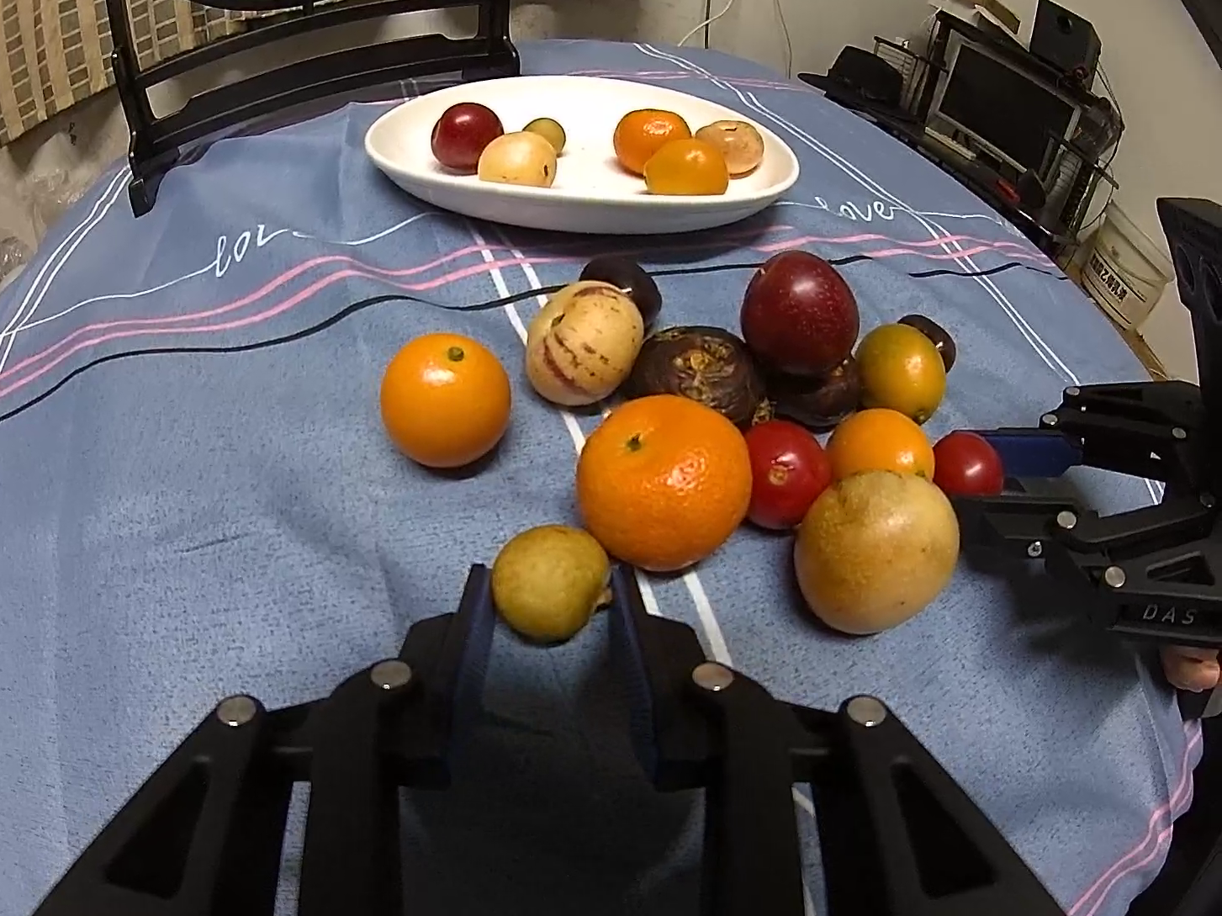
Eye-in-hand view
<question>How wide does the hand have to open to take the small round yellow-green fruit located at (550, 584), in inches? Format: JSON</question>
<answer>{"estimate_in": 1.1}</answer>
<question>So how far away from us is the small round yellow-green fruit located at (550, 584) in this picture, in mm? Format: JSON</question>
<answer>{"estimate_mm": 112}</answer>
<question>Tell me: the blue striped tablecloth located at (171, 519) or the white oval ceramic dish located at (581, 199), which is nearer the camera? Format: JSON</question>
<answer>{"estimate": "blue striped tablecloth"}</answer>
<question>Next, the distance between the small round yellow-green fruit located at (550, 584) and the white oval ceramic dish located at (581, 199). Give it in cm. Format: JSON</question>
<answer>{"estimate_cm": 14.8}</answer>
